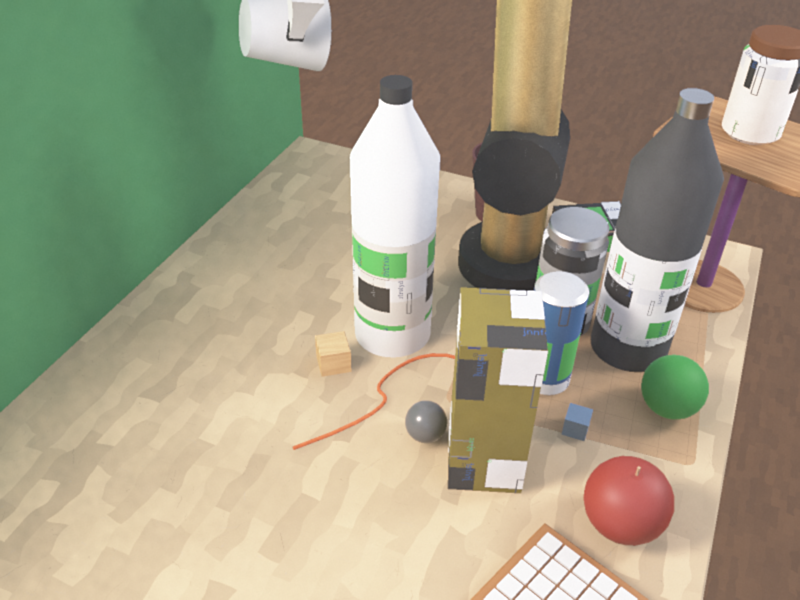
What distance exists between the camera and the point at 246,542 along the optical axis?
0.74m

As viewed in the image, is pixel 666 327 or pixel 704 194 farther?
pixel 666 327

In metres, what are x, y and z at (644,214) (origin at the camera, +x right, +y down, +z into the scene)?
(0.235, -0.082, 0.788)

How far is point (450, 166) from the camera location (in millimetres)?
2510

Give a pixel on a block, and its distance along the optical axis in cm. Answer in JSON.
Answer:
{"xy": [333, 353], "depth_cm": 87.8}

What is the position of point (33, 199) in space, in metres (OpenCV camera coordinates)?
(-0.363, -0.100, 0.813)

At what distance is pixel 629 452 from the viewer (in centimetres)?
82.4

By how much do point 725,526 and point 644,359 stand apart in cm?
82.0

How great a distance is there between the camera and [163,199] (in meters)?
1.01

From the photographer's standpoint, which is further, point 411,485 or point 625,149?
point 625,149

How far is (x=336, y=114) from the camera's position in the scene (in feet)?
9.02

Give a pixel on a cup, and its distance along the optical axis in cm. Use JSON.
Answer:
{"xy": [272, 33], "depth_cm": 88.3}

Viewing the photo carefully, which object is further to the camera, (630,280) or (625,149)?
(625,149)

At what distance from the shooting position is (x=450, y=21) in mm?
3371

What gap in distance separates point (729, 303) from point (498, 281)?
281 mm

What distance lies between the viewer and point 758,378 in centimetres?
184.4

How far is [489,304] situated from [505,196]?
0.836 feet

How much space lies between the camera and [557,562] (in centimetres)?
71.3

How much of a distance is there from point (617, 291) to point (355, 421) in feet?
1.00
